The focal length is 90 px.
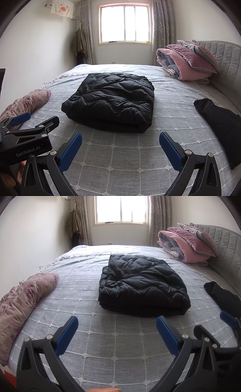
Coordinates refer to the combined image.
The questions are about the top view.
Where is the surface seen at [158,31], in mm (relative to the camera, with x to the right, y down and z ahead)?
(922, -1800, 1578)

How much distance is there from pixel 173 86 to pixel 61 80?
3.407ft

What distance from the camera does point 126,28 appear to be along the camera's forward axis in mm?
1769

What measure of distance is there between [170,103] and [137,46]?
215.0 centimetres

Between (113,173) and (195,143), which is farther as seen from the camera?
(195,143)

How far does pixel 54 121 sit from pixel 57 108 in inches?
14.07

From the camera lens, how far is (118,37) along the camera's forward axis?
1.922 meters

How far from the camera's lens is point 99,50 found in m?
2.074

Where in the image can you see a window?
[125,24]

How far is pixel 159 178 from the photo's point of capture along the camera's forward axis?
0.491ft

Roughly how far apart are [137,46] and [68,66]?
5.734 ft

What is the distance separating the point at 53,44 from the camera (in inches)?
45.68

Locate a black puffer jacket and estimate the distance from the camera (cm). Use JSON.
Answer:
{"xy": [111, 101], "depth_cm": 25.5}

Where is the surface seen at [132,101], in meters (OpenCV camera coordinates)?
(0.038, -0.011, 0.285)

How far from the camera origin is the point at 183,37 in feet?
4.146

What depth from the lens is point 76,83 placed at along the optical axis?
677mm

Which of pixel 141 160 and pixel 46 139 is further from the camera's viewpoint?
pixel 141 160

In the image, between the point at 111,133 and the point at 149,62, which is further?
the point at 149,62

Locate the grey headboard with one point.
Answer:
[226, 60]

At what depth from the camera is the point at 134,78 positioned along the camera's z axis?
1.393 ft
